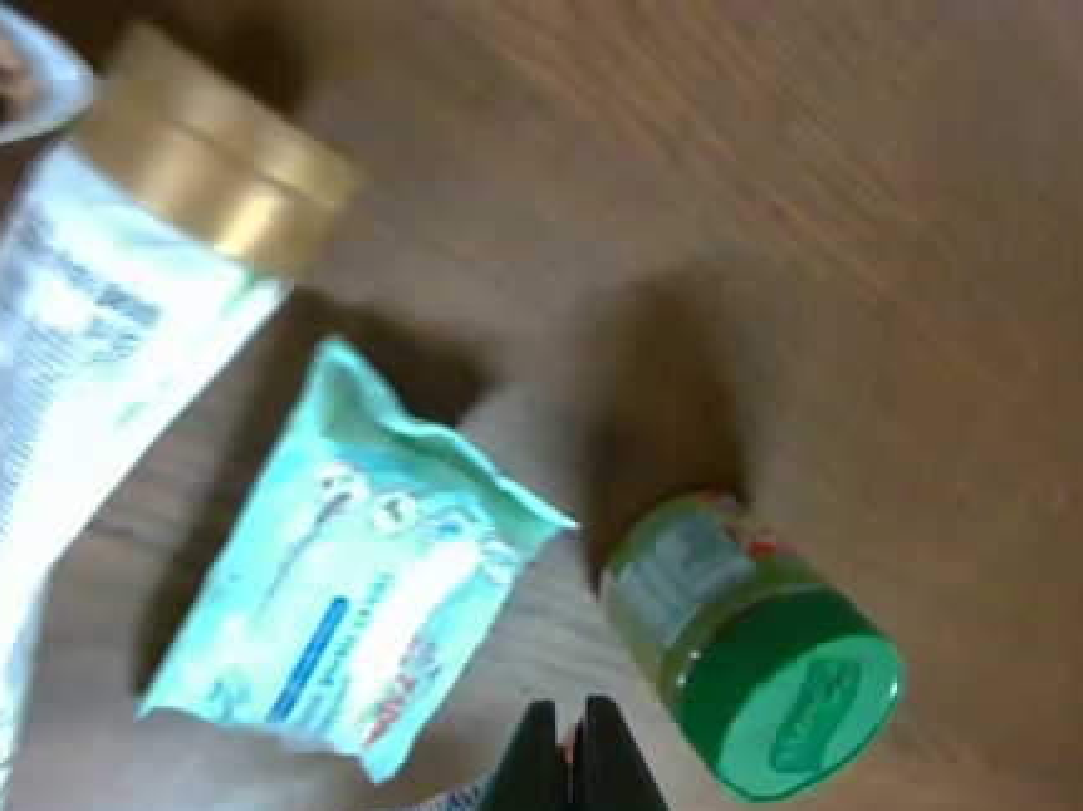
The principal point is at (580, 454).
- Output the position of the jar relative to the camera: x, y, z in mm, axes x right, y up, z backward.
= (52, -57, -227)
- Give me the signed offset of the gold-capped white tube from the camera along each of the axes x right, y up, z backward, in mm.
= (-107, -10, -153)
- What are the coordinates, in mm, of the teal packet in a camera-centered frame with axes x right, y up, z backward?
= (-56, -38, -213)
